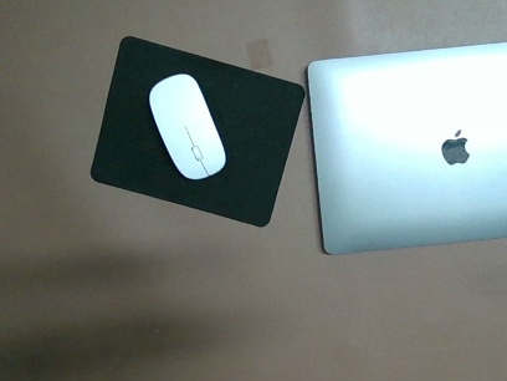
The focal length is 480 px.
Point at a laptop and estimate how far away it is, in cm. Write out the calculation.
Location: (455, 143)
Endpoints: (446, 49), (465, 241)
Size in pixels = sqrt((465 - 446)^2 + (241 - 49)^2) = 193 px
Physical size: about 21.0 cm
Depth = focal length * physical size / size in pixels = 480 * 21.0 / 193 = 52.2 cm
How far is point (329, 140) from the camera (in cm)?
52.4
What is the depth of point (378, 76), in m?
0.515
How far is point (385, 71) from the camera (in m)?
0.514
